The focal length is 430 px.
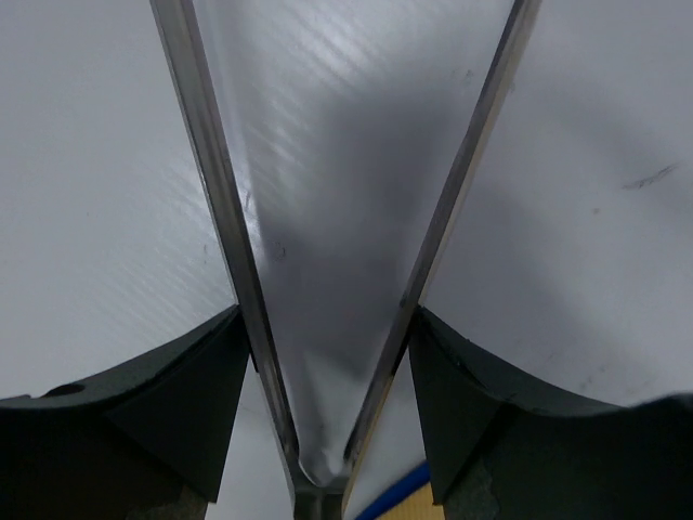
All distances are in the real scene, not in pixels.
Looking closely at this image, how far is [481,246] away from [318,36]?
8.2 centimetres

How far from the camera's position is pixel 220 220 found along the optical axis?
14.4 centimetres

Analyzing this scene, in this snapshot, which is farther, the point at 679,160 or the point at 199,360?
the point at 679,160

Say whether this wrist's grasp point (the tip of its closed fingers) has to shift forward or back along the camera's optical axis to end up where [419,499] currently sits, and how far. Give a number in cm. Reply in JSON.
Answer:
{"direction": "forward", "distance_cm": 2.4}

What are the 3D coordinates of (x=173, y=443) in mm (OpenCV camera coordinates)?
(-35, 37, 87)

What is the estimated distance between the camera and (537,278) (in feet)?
0.46

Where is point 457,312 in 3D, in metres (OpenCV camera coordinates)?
(0.039, 0.017, 0.148)

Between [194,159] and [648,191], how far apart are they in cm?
14.3

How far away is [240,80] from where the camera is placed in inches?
5.09

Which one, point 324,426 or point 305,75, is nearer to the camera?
point 305,75

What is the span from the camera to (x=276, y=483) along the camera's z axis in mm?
181

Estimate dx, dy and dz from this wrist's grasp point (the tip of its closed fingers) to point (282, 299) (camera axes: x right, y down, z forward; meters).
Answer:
(-0.017, -0.004, 0.003)

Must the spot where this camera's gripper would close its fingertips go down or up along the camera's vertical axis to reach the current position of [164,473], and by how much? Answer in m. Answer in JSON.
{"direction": "down", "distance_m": 0.024}

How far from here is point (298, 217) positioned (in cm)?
14.2

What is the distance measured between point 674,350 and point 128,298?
7.72 inches

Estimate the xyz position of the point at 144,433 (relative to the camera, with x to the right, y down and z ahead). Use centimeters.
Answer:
(-3.6, 3.0, 7.5)

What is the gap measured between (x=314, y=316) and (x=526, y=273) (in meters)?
0.07

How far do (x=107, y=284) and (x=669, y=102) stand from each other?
0.634 feet

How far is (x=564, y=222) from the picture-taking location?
134 mm

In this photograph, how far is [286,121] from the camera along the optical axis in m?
0.13

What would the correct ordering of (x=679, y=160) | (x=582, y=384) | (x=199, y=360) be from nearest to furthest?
(x=199, y=360) → (x=679, y=160) → (x=582, y=384)

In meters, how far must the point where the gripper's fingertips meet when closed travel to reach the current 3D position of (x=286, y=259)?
0.02

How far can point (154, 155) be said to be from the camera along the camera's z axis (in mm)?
140

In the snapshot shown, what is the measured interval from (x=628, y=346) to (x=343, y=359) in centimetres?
10.0

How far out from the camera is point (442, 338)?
0.11m

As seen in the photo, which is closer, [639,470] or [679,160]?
[639,470]

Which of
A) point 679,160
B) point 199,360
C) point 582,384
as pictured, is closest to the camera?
point 199,360
